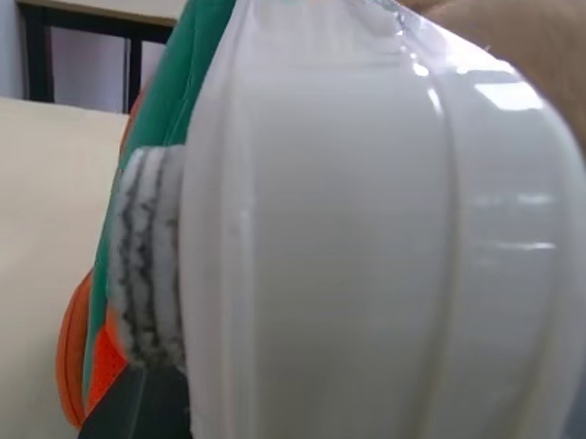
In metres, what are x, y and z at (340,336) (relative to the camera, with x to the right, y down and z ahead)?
(0.005, 0.013, 0.064)

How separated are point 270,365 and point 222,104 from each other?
0.099 ft

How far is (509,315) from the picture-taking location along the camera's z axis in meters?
0.064

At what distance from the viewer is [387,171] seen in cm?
6.5

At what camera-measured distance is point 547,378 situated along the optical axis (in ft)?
0.211

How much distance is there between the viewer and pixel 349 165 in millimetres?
65

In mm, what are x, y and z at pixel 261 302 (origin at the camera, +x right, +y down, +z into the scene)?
(-3, 9, 62)

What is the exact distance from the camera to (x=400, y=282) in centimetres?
6.4

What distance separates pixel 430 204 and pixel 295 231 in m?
0.015

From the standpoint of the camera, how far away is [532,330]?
64mm

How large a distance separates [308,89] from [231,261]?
2.3 cm

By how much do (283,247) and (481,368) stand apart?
0.086 ft

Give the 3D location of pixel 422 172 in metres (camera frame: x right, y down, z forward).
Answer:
(0.014, -0.005, 0.065)

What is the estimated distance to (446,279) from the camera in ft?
0.209

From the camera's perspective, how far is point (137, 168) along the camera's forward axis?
69 mm

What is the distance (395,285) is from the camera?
6.4cm
